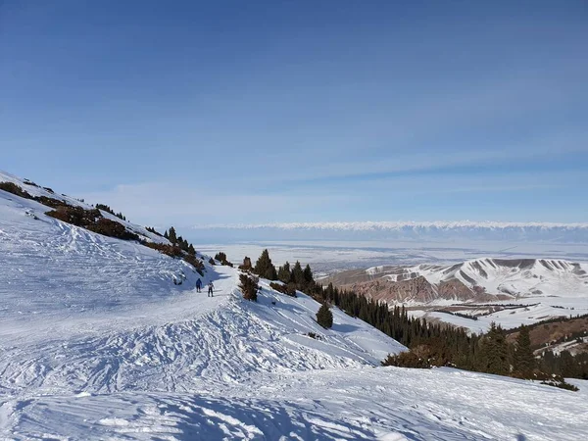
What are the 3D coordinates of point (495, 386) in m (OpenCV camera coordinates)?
(7.74, 6.39, 12.80)

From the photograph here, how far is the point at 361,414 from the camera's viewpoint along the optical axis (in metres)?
7.89

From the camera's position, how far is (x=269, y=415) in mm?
6770

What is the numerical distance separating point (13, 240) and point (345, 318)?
28.2 m

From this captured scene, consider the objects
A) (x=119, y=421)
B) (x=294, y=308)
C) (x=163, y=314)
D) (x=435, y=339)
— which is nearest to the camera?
(x=119, y=421)

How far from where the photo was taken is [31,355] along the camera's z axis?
34.8 ft

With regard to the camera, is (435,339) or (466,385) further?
(435,339)

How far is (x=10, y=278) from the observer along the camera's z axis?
17.0 metres

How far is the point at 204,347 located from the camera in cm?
1575

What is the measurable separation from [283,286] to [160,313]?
16226mm

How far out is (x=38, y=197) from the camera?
35.8 meters

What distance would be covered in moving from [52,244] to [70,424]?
72.3 ft

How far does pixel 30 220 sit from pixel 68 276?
30.3 feet

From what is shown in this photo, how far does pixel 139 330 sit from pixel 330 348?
37.4 feet

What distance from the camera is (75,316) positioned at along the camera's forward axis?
15742 millimetres

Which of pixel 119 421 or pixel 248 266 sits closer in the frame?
pixel 119 421

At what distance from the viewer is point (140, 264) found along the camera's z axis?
84.3 feet

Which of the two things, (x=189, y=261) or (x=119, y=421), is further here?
(x=189, y=261)

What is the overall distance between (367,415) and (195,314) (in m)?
13.9

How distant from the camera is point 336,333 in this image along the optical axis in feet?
88.5

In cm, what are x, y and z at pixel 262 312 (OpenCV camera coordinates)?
(-231, 664, 2412)

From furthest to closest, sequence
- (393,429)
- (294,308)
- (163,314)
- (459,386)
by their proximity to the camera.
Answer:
(294,308) → (163,314) → (459,386) → (393,429)

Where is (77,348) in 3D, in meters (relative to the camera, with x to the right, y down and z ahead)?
(-7.73, 4.57, 11.91)
